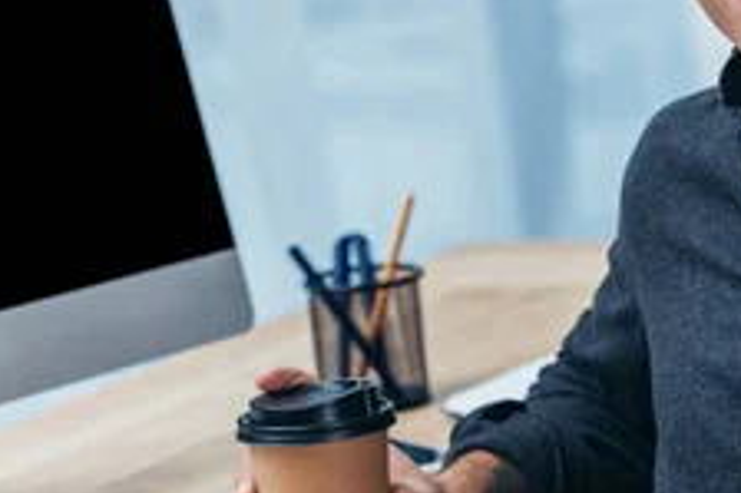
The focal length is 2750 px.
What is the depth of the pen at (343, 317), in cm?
212.4
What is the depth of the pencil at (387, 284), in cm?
211.8
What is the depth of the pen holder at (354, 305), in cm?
214.8
